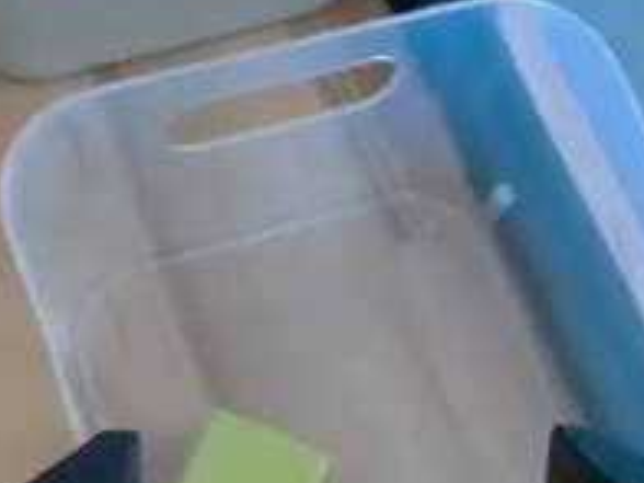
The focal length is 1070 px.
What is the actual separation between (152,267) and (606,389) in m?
0.13

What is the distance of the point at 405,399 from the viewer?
0.970 feet

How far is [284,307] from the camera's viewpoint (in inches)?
11.76

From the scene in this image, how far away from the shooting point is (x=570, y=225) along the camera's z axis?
310 mm

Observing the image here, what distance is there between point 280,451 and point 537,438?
0.08m

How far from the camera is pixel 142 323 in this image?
0.951 feet

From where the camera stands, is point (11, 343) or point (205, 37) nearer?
point (11, 343)

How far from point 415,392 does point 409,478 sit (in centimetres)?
2.4

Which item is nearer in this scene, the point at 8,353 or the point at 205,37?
the point at 8,353

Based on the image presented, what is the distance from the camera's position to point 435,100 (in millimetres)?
329

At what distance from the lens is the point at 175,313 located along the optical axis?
0.961 ft

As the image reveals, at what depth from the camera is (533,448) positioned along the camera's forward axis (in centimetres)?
29.7

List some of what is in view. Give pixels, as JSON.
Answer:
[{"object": "clear bin", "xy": [629, 287]}]

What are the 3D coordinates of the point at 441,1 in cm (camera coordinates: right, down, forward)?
(3.6, -7.4, 33.8)

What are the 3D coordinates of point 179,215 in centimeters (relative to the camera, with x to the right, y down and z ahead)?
(-4.1, -0.7, 30.4)

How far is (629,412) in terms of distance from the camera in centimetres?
30.1

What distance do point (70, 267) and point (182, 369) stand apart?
42 millimetres
